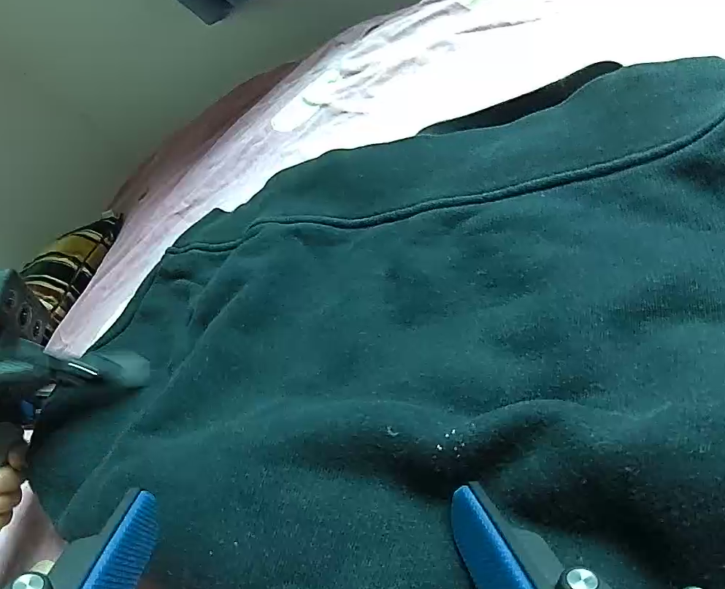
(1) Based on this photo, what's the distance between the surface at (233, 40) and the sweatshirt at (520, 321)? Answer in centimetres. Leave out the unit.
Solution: 83.0
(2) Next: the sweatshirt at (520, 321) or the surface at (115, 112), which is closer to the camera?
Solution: sweatshirt at (520, 321)
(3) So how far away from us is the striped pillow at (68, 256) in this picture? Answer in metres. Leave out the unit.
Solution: 0.630
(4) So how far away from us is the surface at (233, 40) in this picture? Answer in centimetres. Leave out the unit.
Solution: 74.5
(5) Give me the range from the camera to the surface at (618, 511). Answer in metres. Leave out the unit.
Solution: 0.093
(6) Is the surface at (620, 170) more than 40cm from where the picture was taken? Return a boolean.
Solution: False
